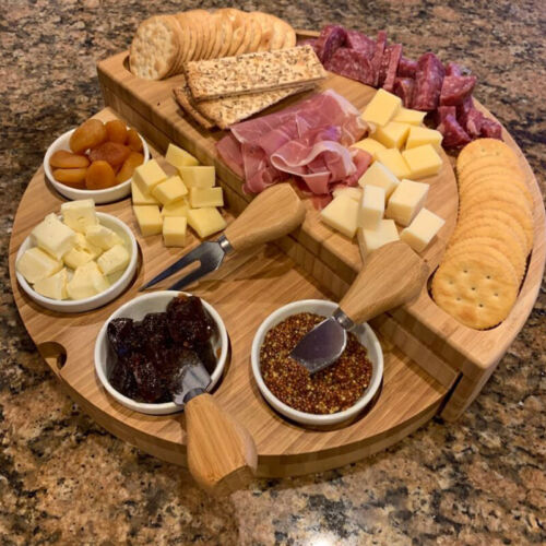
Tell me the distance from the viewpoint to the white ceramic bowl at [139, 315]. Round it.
54 cm

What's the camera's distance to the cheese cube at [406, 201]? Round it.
55 cm

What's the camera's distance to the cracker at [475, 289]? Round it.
51 cm

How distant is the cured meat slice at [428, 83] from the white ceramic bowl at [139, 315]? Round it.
27 cm

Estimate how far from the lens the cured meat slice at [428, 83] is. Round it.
63 cm

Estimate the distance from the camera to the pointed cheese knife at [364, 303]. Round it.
50 cm

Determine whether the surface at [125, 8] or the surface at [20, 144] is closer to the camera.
the surface at [20, 144]

